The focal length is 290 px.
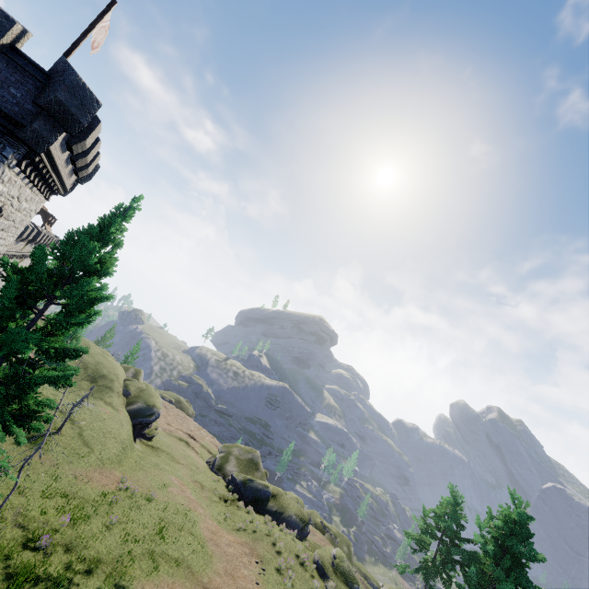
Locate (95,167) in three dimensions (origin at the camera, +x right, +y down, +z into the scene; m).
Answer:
(-13.69, -8.76, 20.23)

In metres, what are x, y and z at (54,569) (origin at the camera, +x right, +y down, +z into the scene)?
(-11.19, 12.82, 13.74)

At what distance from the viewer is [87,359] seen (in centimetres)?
4625

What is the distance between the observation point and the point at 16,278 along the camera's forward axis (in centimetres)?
949

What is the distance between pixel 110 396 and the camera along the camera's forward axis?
4012 cm

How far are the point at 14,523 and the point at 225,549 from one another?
15.0 metres

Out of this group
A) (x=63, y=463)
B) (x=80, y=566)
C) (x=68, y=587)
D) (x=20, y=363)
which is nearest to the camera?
(x=20, y=363)

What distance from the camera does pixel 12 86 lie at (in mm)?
10414

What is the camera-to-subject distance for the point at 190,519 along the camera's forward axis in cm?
2523

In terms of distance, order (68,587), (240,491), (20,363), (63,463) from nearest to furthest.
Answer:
1. (20,363)
2. (68,587)
3. (63,463)
4. (240,491)

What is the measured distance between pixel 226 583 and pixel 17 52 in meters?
29.6

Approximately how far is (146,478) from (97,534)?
12.0m

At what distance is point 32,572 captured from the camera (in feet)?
42.3

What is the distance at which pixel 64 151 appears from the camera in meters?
13.9

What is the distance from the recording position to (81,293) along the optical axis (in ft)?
33.7

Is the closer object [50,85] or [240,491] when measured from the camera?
[50,85]

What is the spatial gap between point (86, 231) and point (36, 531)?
50.6ft

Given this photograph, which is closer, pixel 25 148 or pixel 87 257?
pixel 87 257

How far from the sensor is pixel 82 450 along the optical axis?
24.9 metres

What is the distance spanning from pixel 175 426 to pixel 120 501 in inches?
1586

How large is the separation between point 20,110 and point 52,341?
27.5 ft

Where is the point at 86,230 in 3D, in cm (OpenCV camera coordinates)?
(-732, -225, 1034)
